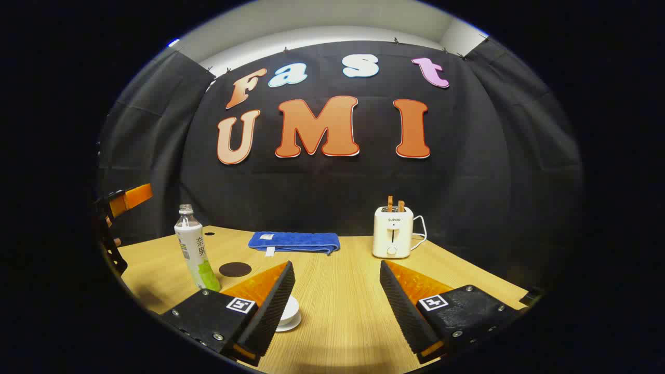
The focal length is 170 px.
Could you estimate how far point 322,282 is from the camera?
0.34m

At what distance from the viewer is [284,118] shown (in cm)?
72.4

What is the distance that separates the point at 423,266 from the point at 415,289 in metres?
0.39

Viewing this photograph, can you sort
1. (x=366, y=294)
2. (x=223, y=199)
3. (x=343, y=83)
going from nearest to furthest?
1. (x=366, y=294)
2. (x=343, y=83)
3. (x=223, y=199)

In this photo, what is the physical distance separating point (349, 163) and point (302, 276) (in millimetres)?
528

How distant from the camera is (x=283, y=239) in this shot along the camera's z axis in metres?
0.60

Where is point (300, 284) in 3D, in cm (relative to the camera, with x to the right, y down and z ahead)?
(-7.7, 24.5, 32.5)

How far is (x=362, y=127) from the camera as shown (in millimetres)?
679

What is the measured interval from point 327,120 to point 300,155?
0.22m

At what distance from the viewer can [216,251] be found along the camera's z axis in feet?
1.49

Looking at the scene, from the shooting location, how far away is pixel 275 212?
0.76 meters

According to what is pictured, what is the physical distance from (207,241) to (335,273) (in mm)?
560

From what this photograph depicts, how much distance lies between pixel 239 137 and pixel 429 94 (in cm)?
103.1

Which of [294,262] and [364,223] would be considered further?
[364,223]

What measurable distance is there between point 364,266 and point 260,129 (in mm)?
821

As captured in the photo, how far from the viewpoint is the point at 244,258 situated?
44.0cm

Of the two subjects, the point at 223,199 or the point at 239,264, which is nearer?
the point at 239,264

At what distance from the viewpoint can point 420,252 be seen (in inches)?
18.89

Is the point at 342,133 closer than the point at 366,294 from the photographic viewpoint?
No

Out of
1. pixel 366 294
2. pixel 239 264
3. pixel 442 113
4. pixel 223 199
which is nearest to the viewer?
pixel 366 294

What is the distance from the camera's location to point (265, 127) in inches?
29.00

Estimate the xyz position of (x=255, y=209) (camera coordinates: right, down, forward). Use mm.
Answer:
(-384, 99, 763)

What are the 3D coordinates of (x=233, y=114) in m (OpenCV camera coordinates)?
(-0.593, -0.523, 0.760)
